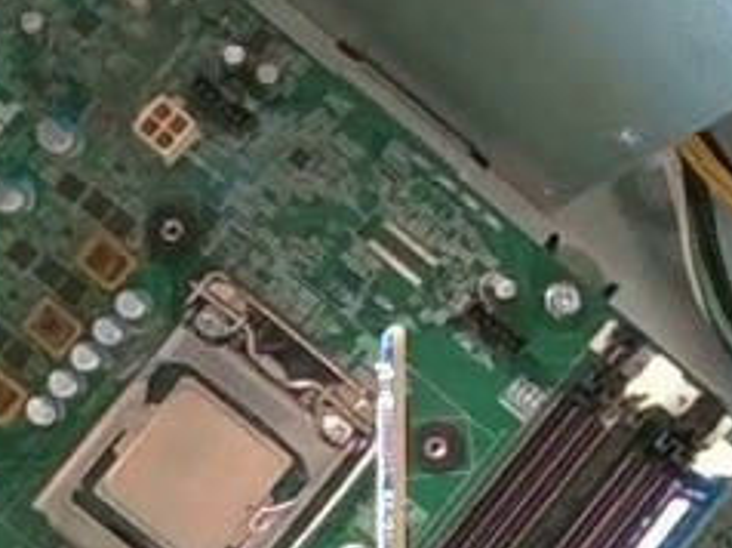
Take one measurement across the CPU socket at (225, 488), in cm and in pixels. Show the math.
True span ≈ 4.7 cm
Edge pixels: (116, 405), (290, 537)
Span in the image = √((290 - 116)² + (537 - 405)²) = 218 px
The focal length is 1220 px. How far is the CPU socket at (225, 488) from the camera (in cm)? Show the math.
Depth = focal length × true span / span in the image = 1220 × 4.7 / 218 = 26.3 cm
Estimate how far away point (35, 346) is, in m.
0.267
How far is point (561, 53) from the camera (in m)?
0.199
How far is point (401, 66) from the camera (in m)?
0.265
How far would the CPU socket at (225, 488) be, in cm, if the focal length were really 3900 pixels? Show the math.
Depth = focal length × true span / span in the image = 3900 × 4.7 / 218 = 84.1 cm
